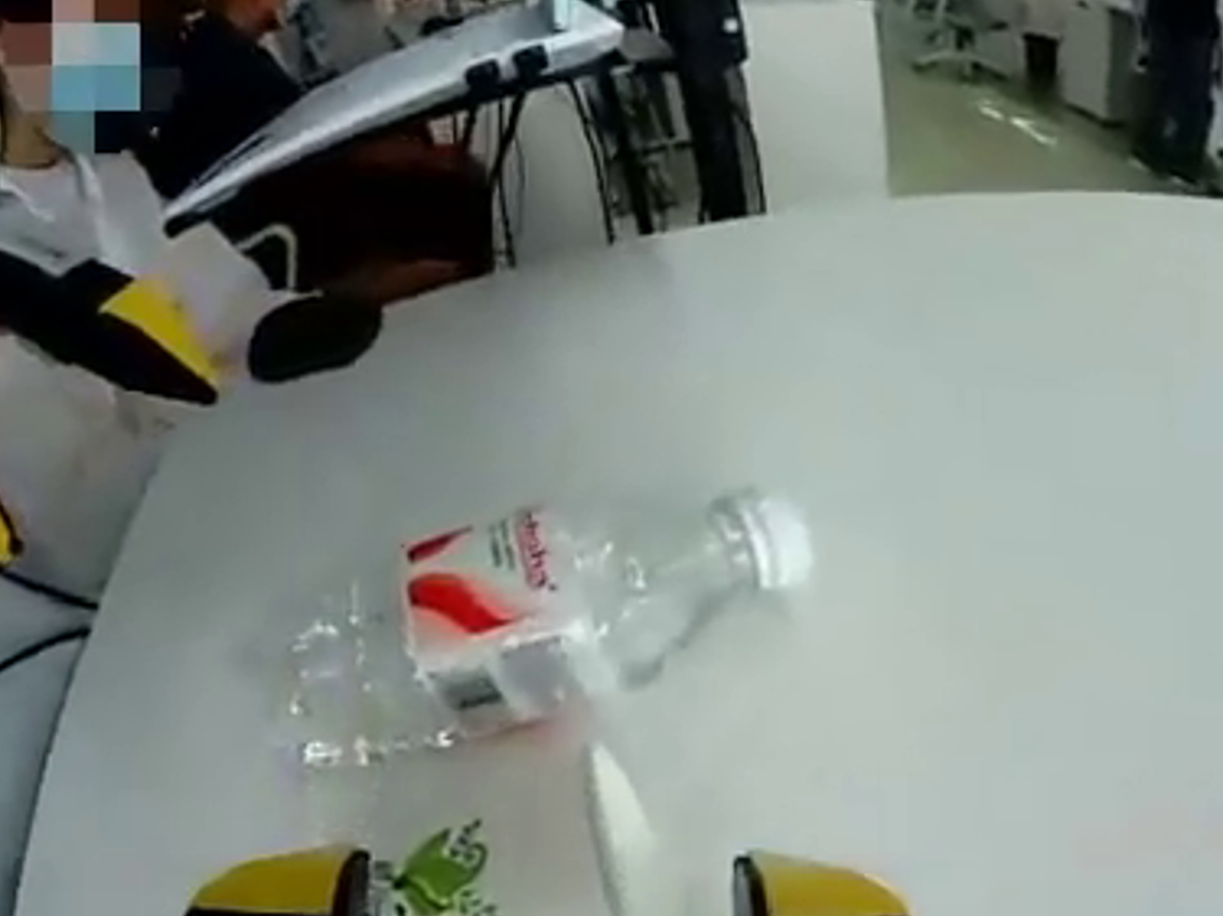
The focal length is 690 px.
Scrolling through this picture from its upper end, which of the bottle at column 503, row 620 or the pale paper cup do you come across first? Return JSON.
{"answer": "the bottle"}

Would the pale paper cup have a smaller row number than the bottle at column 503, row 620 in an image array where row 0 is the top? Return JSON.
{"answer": "no"}

